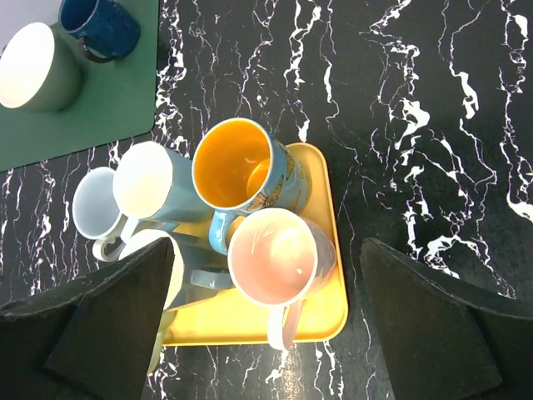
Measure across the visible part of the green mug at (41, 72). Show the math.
Physical span ≈ 14.7 cm
Edge pixels: (41, 22), (41, 111)
Span in pixels = 111 - 22 = 89 px
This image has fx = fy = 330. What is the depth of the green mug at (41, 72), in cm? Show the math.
Distance = focal length · physical span / span in pixels = 330 · 14.7 / 89 = 54.5 cm
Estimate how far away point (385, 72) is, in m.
0.37
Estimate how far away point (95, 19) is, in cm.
47.5
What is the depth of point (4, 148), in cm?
65.6
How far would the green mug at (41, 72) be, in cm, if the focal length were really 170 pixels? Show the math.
Distance = focal length · physical span / span in pixels = 170 · 14.7 / 89 = 28.1 cm
